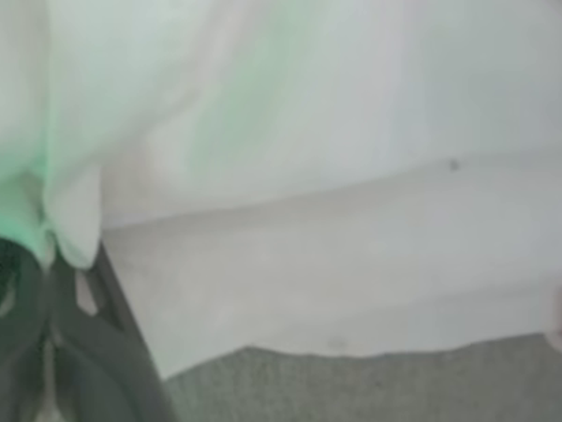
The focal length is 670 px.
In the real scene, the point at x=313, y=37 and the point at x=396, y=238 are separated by 3.7 cm, point to point.
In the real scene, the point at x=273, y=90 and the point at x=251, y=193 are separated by 1.5 cm, point to point.
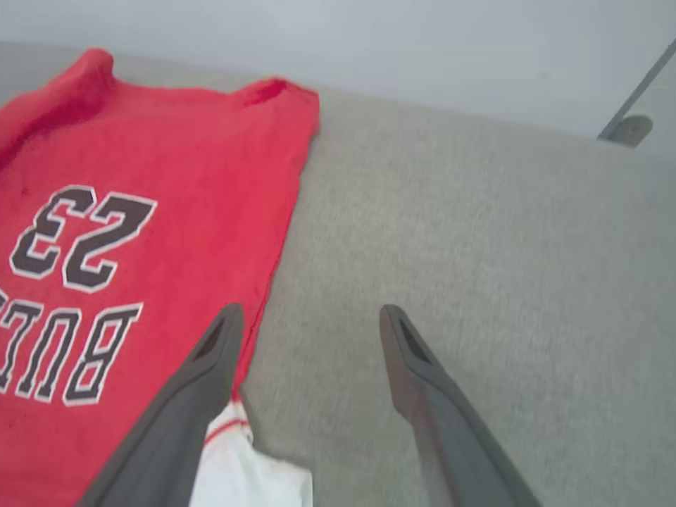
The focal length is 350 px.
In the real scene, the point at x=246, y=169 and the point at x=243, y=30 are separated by 31.5 cm, point to point.
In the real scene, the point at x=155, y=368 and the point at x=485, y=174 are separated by 27.7 cm, point to point.
